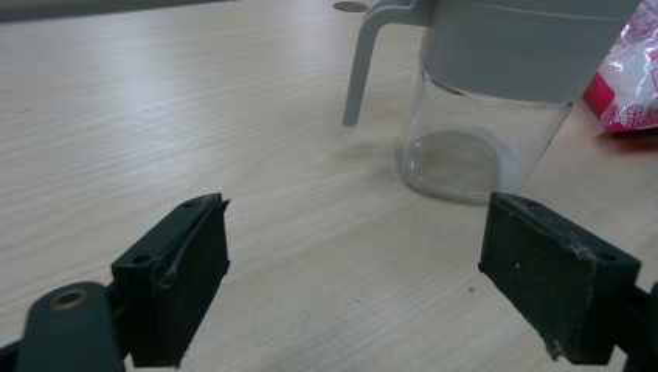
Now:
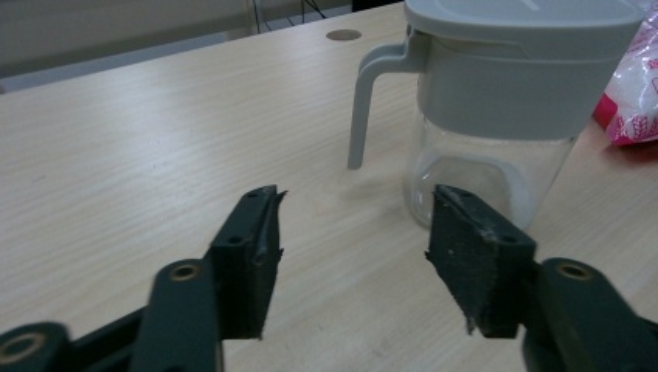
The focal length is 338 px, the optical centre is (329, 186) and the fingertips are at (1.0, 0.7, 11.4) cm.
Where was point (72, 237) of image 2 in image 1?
[56, 169]
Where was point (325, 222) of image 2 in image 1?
[314, 176]
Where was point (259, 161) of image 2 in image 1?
[254, 115]
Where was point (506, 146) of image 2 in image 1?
[505, 107]
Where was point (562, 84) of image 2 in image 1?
[565, 44]
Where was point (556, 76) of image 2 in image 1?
[560, 35]
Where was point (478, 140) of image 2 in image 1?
[478, 98]
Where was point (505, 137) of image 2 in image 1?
[505, 95]
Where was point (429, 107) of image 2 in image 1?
[430, 62]
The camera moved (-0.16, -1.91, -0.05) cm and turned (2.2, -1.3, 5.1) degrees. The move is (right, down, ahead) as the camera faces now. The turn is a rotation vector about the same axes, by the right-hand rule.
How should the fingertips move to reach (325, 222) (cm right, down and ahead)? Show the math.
Match in image 1: (314, 176)
Lens distortion: small
Corrected for the turn = (314, 176) rotated by (-2.2, 1.3, -5.1) degrees = (321, 190)
Parallax in y = 190 − 222 = -32 px
Pixels from centre = 190 − 186 = 4 px
Depth = (focal length × move down − pixels from centre × move ahead) / parallax = (338 × (-1.91) − 4 × (-0.05)) / (-32) = (-645.58 − (-0.2)) / (-32) = -645.38 / (-32) = 20.2 cm
Right of the camera = (x − centre x) × depth / focal length = (325 − 329) × 20.2 / 338 = -0.2 cm
Down from the camera = (y − centre y) × depth / focal length = (222 − 186) × 20.2 / 338 = 2.2 cm
From the fingertips = (right, down, depth) − fingertips = (-0.2, 2.2, 20.2) − (1.0, 0.7, 11.4) = (-1.2, 1.5, 8.8) cm
Between the fingers? no
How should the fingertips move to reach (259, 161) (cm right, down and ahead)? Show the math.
Match in image 1: (254, 115)
Lens distortion: small
Corrected for the turn = (254, 115) rotated by (-2.2, 1.3, -5.1) degrees = (257, 135)
Parallax in y = 135 − 161 = -26 px
Pixels from centre = 135 − 186 = -51 px
Depth = (focal length × move down − pixels from centre × move ahead) / parallax = (338 × (-1.91) − (-51) × (-0.05)) / (-26) = (-645.58 − 2.55) / (-26) = -648.13 / (-26) = 24.9 cm
Right of the camera = (x − centre x) × depth / focal length = (259 − 329) × 24.9 / 338 = -5.2 cm
Down from the camera = (y − centre y) × depth / focal length = (161 − 186) × 24.9 / 338 = -1.8 cm
From the fingertips = (right, down, depth) − fingertips = (-5.2, -1.8, 24.9) − (1.0, 0.7, 11.4) = (-6.2, -2.5, 13.5) cm
Between the fingers? no
